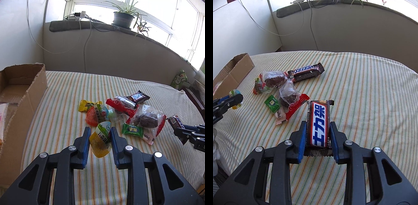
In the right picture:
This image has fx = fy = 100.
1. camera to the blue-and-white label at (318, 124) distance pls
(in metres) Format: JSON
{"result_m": 0.107}
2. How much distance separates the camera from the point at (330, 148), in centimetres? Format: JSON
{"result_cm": 9.8}
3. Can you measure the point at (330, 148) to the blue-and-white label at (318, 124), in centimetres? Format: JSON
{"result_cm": 3.1}
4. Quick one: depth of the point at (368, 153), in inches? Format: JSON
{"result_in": 2.6}
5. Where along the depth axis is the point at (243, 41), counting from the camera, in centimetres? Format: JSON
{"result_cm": 34.5}
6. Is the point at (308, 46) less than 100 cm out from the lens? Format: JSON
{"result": true}
